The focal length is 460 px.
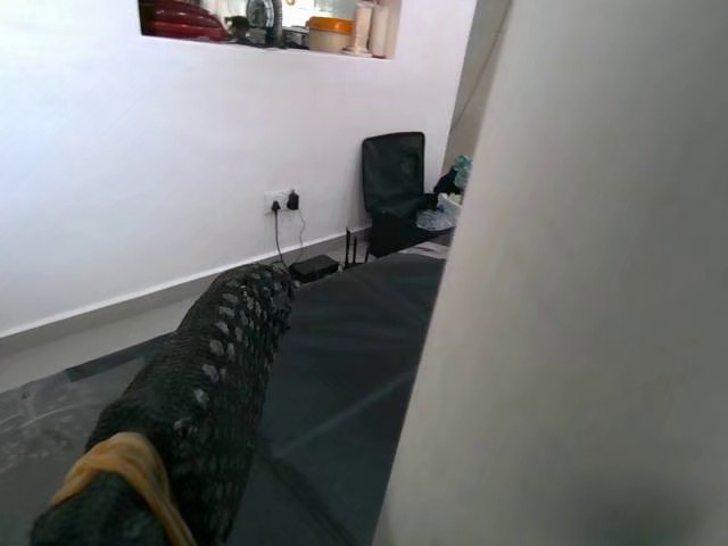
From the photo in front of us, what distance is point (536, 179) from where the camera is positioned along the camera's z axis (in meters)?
0.067

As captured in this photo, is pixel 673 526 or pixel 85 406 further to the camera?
pixel 85 406

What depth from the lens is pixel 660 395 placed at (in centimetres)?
6.7

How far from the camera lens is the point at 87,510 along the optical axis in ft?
0.227

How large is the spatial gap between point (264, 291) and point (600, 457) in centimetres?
6.6

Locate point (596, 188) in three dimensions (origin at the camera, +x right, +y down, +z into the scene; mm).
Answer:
(32, -11, 64)

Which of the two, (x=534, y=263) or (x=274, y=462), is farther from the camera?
(x=274, y=462)

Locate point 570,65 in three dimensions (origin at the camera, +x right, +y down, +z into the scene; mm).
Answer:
(29, -29, 64)

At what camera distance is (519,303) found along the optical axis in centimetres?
7.0

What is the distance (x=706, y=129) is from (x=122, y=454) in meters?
0.097

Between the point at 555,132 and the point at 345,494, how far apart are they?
0.248 meters

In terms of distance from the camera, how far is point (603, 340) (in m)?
0.067

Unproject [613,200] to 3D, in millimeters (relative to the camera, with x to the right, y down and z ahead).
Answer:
(35, -10, 64)

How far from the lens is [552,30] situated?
0.214ft

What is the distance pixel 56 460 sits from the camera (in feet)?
0.864

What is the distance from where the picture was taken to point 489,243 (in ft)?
0.239

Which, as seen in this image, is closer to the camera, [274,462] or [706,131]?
[706,131]

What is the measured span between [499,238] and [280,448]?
0.252 meters

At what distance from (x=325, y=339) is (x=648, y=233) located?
1.090 ft

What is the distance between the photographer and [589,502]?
7.2 centimetres

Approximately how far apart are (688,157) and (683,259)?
16 millimetres
